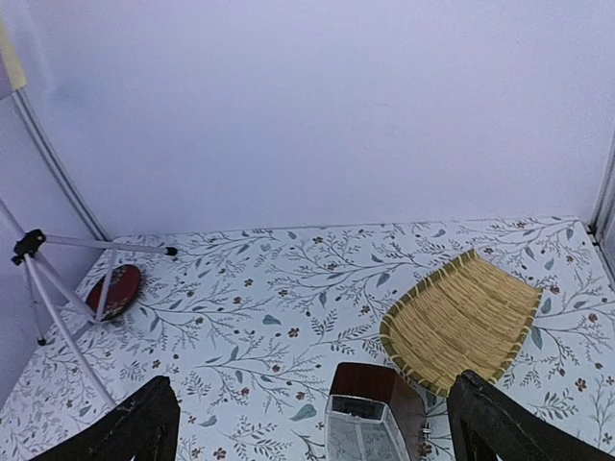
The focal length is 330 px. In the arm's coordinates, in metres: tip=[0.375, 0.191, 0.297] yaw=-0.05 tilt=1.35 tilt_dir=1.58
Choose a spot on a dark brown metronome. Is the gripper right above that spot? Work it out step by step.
Dark brown metronome: pixel (370, 423)
Going straight down, the gripper lands: below the picture
Gap right in the picture ≈ 0.010 m
Gap up in the picture ≈ 0.021 m
Picture right, in the arm's axes = (cos(yaw), sin(yaw)) = (cos(-0.05), sin(-0.05)) = (0.999, -0.050)
Picture up, in the arm's axes = (-sin(yaw), cos(yaw)) = (0.050, 0.999)
Move = gap right · picture right + gap up · picture up = 0.010 · (0.999, -0.050) + 0.021 · (0.050, 0.999) = (0.011, 0.020) m
Target = tip + move = (0.375, 0.191) + (0.011, 0.020) = (0.386, 0.211) m
Length of the move = √(0.011² + 0.020²) = 0.023 m
Lined up (within 0.02 m)? 0.023 ≥ 0.02, so no
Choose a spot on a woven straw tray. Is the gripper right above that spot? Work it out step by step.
Woven straw tray: pixel (466, 322)
Going straight down, the gripper lands: below the picture
Gap right in the picture ≈ 0.139 m
Gap up in the picture ≈ 0.184 m
Picture right, in the arm's axes = (cos(yaw), sin(yaw)) = (cos(-0.05), sin(-0.05)) = (0.999, -0.050)
Picture up, in the arm's axes = (-sin(yaw), cos(yaw)) = (0.050, 0.999)
Move = gap right · picture right + gap up · picture up = 0.139 · (0.999, -0.050) + 0.184 · (0.050, 0.999) = (0.148, 0.177) m
Target = tip + move = (0.375, 0.191) + (0.148, 0.177) = (0.523, 0.368) m
Length of the move = √(0.148² + 0.177²) = 0.231 m
Lined up (within 0.02 m)? 0.231 ≥ 0.02, so no
